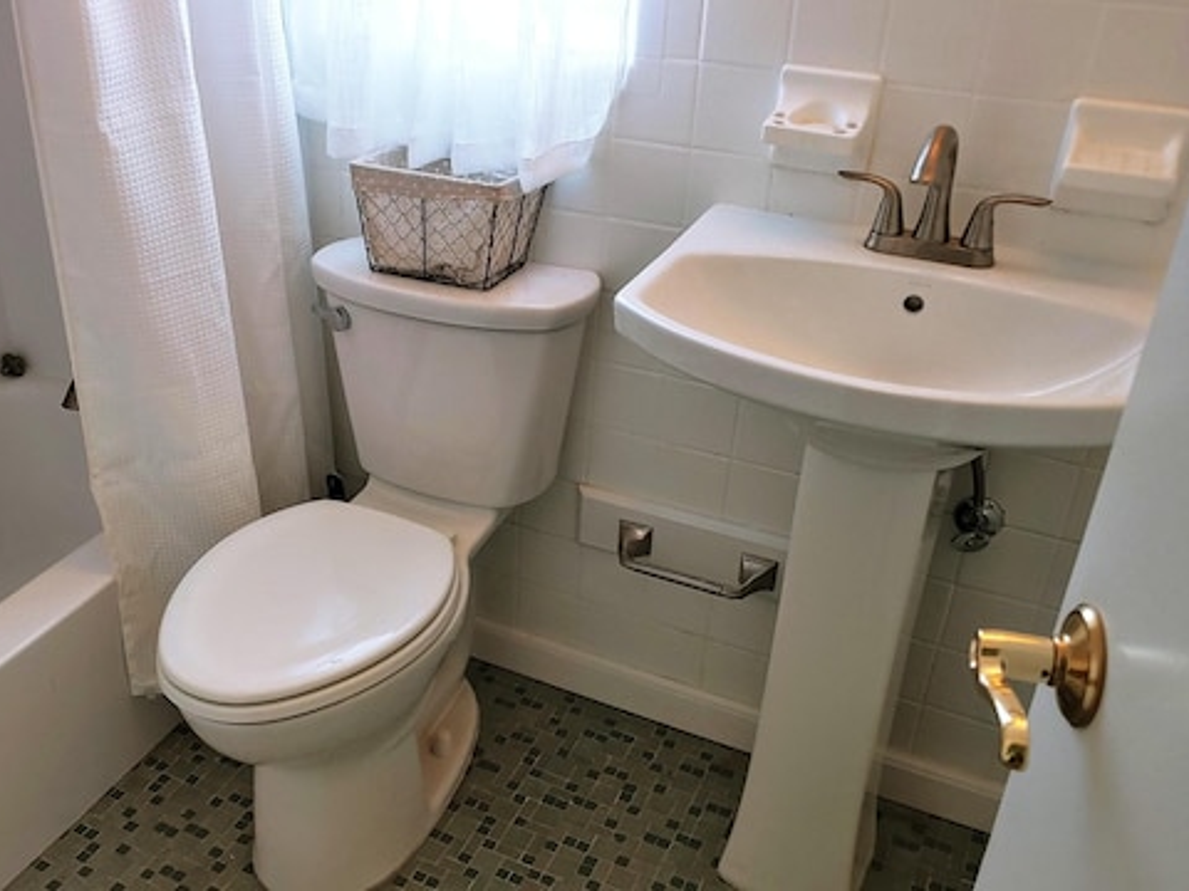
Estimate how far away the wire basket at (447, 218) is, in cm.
154.7
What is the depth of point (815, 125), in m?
1.365
